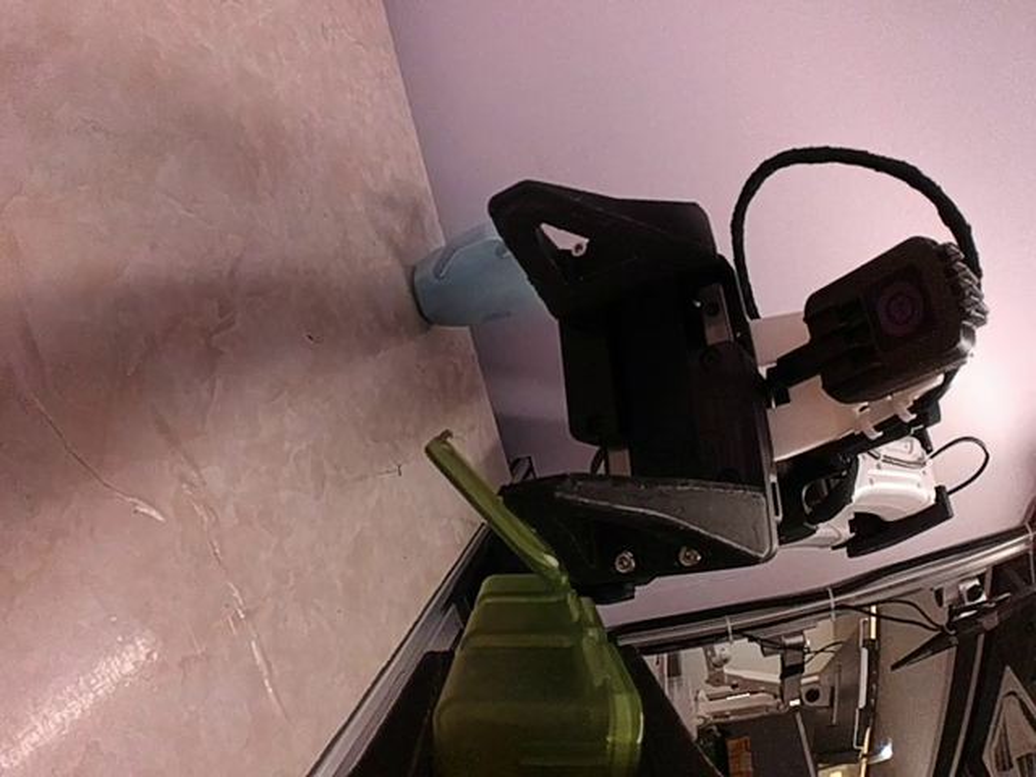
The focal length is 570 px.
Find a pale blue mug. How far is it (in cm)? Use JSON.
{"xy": [465, 275], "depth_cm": 46.5}
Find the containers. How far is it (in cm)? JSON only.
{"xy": [534, 688], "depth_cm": 6.2}
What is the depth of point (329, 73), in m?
0.408
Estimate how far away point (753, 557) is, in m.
0.149
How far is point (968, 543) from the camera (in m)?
0.616
